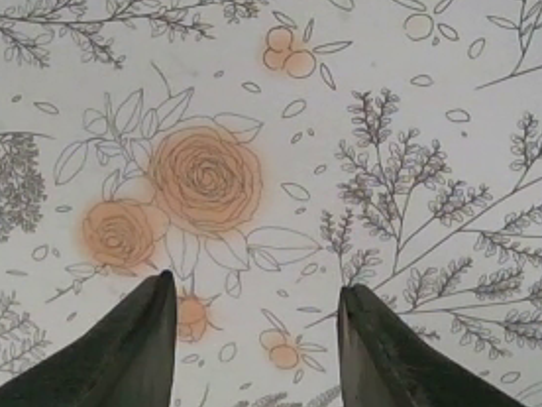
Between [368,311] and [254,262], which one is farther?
[254,262]

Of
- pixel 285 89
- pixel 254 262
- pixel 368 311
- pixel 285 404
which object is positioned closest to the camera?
pixel 368 311

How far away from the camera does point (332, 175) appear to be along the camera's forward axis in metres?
0.248

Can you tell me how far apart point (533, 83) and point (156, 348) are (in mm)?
149

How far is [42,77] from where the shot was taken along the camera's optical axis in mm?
257

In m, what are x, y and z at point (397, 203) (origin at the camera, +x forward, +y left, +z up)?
(0.247, -0.040, 0.000)

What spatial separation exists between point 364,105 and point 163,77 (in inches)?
2.54

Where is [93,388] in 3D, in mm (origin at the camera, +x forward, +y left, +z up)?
(91, 21, -22)

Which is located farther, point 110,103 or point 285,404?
point 285,404

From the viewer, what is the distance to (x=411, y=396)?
0.294ft

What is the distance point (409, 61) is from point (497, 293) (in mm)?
82

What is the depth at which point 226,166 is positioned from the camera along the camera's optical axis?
0.255 m

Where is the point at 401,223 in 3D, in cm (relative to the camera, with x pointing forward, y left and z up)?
(25.0, -4.2, -0.6)

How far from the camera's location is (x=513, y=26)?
0.714ft

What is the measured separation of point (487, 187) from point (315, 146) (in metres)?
0.055

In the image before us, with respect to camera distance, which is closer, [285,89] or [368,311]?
[368,311]

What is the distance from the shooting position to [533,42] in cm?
21.8

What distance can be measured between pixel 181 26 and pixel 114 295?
105 millimetres

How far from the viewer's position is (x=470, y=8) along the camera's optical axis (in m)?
0.218

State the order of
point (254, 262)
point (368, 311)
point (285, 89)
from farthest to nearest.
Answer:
point (254, 262) > point (285, 89) > point (368, 311)

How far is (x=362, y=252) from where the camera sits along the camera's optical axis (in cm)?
25.7

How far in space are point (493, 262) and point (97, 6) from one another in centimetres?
15.0

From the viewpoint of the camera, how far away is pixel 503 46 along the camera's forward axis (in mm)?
220
